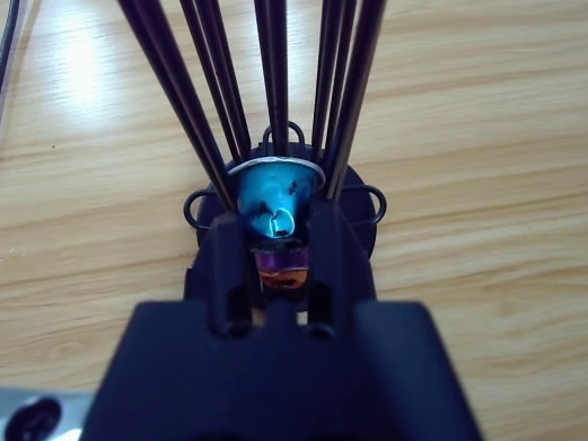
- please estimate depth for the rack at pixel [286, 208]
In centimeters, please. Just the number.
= 10.2
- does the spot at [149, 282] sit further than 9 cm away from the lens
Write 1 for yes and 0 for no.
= 1
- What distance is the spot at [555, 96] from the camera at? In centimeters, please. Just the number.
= 25.4
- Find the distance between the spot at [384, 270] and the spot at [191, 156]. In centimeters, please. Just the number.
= 14.8
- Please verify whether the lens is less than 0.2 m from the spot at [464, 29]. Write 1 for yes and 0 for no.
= 0
